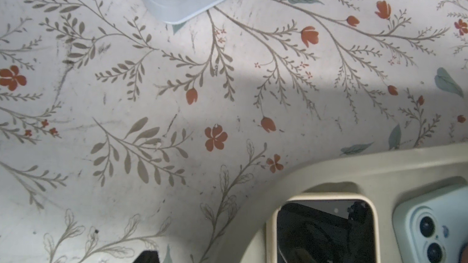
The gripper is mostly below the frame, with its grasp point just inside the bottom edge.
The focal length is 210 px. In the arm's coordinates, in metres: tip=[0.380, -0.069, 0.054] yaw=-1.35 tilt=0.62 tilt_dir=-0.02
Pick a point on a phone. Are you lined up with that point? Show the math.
Phone: pixel (322, 237)
Going straight down, the gripper lands at: (220, 260)
Gap right in the image ≈ 0.070 m
Gap up in the image ≈ 0.000 m
Image right, in the arm's axes = (cos(yaw), sin(yaw)) = (cos(-1.35), sin(-1.35)) = (0.219, -0.976)
Image up, in the arm's axes = (-sin(yaw), cos(yaw)) = (0.976, 0.219)
Move = gap right · image right + gap up · image up = 0.070 · (0.219, -0.976) + 0.000 · (0.976, 0.219) = (0.015, -0.068) m
Target = tip + move = (0.380, -0.069) + (0.015, -0.068) = (0.395, -0.137) m
Distance to move = √(0.015² + (-0.068)²) = 0.070 m
Lined up (within 0.02 m)? 0.070 ≥ 0.02, so no
